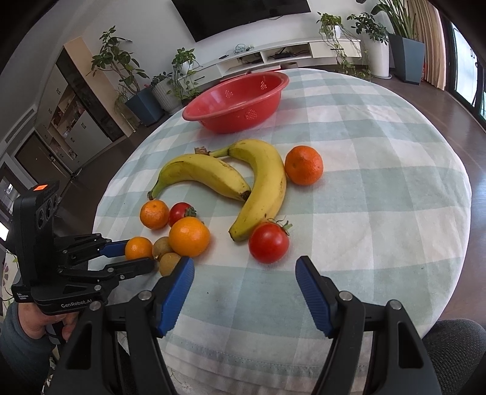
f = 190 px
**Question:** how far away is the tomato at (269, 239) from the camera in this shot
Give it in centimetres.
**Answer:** Approximately 13.2 cm.

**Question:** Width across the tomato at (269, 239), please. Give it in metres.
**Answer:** About 0.030 m.

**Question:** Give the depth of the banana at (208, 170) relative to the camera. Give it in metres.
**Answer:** I'd say 0.199 m.

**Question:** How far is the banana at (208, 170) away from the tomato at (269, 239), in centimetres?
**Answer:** Estimated: 10.9 cm.

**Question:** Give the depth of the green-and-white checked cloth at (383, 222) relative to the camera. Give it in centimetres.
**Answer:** The green-and-white checked cloth at (383, 222) sits about 12.6 cm away.

